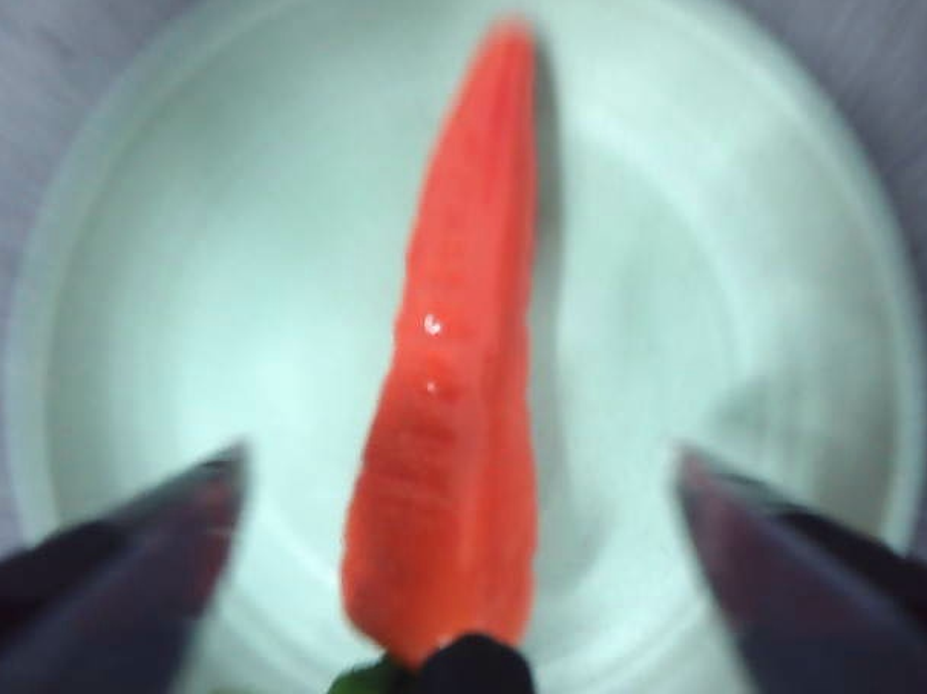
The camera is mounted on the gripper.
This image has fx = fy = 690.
**The distance from the gripper fingertips to the carrot at (452, 389) is what? Tell me briefly.**
The fingertips are 1.3 cm from the carrot at (452, 389).

